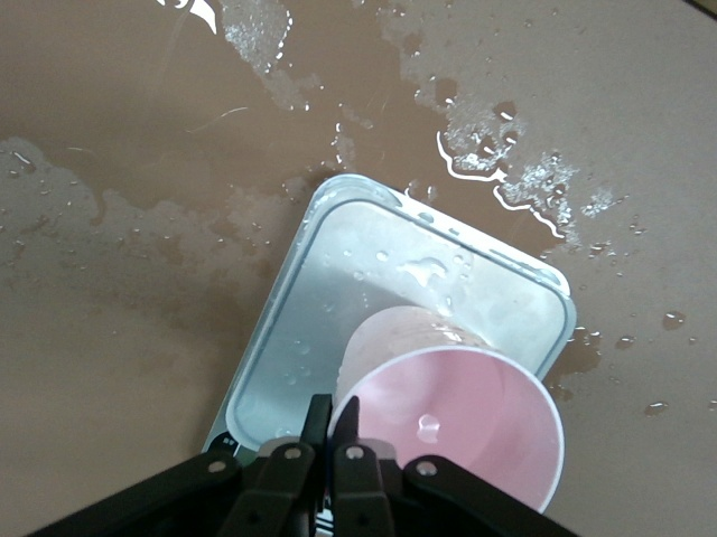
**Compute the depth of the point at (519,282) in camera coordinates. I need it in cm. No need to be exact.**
approx. 20 centimetres

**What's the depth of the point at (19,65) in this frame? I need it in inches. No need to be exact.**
approx. 8 inches

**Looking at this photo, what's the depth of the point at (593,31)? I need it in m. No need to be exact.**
approx. 0.21 metres

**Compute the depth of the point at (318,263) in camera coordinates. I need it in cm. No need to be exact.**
approx. 20 centimetres

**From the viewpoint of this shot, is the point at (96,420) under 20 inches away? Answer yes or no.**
yes

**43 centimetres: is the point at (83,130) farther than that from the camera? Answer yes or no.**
no

